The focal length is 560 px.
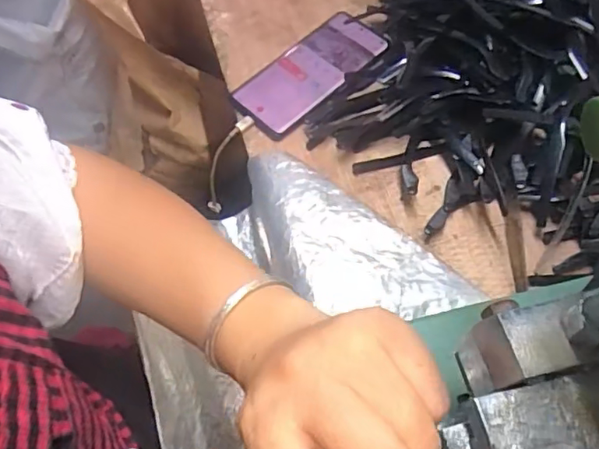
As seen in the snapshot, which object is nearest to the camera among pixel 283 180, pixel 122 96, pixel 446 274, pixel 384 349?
pixel 384 349

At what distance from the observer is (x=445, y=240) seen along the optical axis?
19.55 inches

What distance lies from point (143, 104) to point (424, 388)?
3.181 feet

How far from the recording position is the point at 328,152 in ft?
1.81

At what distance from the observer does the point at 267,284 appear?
0.30m

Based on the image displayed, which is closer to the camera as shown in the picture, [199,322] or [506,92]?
[199,322]

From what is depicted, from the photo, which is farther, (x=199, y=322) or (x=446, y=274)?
(x=446, y=274)

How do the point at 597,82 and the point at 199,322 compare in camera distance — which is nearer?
the point at 199,322

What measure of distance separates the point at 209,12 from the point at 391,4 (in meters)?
0.22

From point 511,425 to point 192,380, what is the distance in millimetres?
302

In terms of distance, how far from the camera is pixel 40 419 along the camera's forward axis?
275 millimetres

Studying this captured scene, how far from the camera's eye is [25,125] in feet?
1.08

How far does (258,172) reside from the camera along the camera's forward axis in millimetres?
532

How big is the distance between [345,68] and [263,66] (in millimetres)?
87

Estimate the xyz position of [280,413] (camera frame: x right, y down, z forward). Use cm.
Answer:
(-0.6, 6.6, 19.3)

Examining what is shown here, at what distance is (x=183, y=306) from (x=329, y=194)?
0.781 feet

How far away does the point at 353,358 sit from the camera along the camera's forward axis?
0.20 meters

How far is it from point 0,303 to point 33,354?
31mm

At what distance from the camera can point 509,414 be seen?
236mm

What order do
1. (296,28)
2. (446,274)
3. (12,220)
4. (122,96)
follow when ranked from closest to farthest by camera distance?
(12,220) < (446,274) < (296,28) < (122,96)

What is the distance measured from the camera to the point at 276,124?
55.8cm

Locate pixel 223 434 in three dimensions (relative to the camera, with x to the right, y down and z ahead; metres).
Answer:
(-0.065, 0.183, 0.481)

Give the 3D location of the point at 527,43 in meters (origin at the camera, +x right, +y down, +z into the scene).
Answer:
(0.216, -0.171, 0.525)
